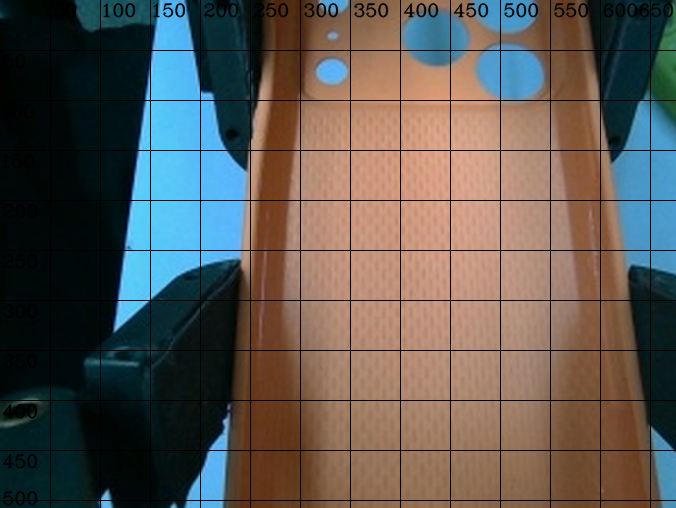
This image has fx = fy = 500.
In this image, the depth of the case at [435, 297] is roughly 0.089 meters.
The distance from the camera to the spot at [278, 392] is 0.086 meters.
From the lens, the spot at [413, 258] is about 0.091 meters away.
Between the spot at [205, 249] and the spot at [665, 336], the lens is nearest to the spot at [665, 336].
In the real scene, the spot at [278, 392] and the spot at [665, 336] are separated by 0.063 meters, point to point.
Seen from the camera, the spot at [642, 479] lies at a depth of 0.072 meters.
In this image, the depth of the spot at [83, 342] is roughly 0.265 meters.
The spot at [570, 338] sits 0.085 meters from the camera.
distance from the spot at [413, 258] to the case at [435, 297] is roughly 0.008 meters
